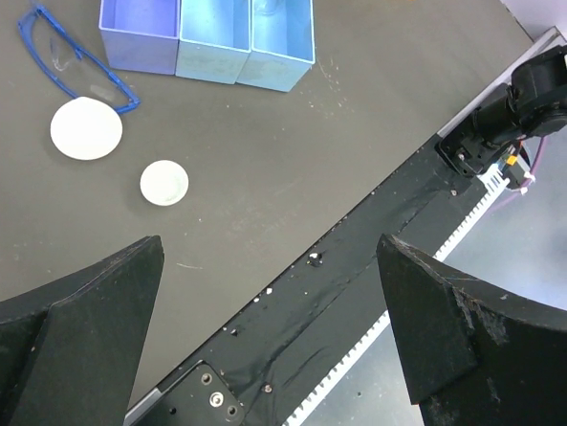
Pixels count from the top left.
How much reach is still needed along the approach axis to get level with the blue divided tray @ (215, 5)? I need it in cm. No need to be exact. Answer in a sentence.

The remaining forward travel before the fingers are even with the blue divided tray @ (215, 5) is 41 centimetres.

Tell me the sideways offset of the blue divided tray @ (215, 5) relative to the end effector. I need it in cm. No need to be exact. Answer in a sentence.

The TCP must translate sideways to align with the blue divided tray @ (215, 5), by 7 centimetres left.

